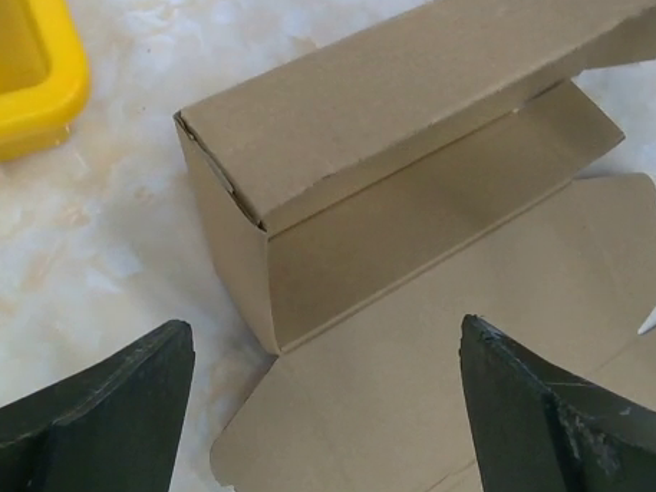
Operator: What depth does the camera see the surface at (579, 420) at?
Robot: 8.0 cm
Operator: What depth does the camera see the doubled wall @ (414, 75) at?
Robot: 18.1 cm
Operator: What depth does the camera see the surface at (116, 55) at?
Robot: 25.6 cm
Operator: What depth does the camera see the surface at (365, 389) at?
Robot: 25.4 cm
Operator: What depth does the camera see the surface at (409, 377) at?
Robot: 26.0 cm
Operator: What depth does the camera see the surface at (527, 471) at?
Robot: 9.8 cm
